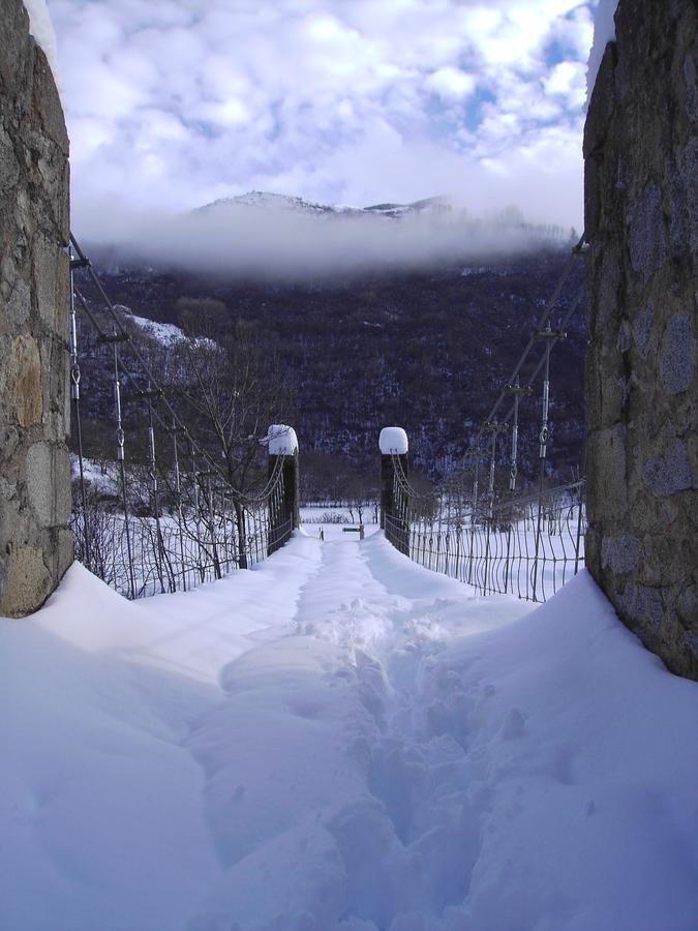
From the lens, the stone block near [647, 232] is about 10.0 feet away.
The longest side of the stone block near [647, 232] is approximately 1.4 feet.
